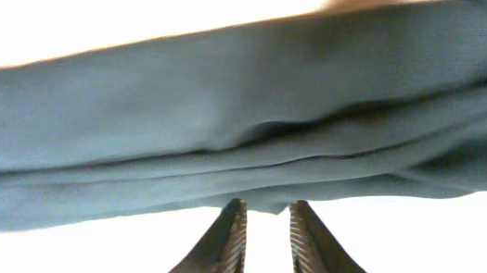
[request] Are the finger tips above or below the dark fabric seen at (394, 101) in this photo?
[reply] below
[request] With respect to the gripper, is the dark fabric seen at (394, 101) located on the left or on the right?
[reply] right
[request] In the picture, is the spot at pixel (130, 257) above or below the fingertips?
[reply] below
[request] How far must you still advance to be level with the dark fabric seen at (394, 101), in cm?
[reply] 7.1 centimeters
